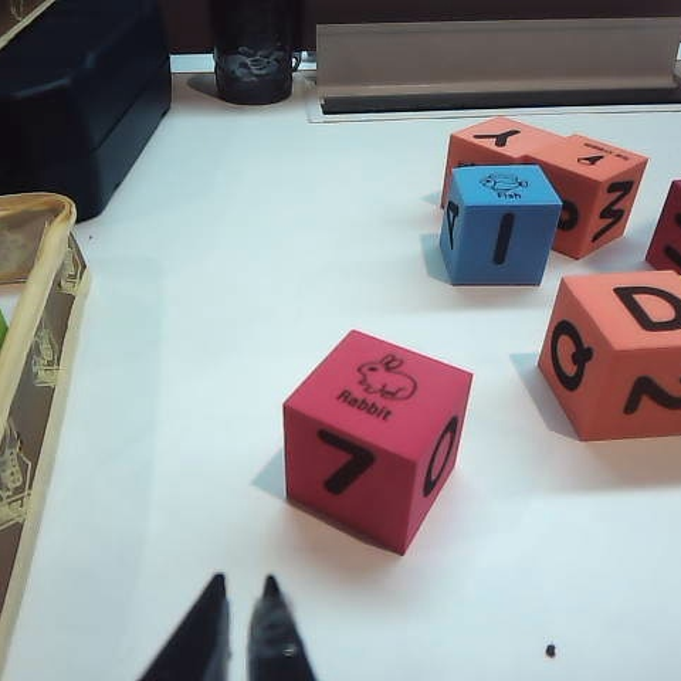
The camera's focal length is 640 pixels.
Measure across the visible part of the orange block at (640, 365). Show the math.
Real size: about 7.0 cm
Opposite edges: (635, 273), (645, 435)
Size in the image = sqrt((645 - 635)^2 + (435 - 273)^2) = 162 px
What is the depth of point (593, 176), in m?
0.36
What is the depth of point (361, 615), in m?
0.21
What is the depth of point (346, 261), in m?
0.39
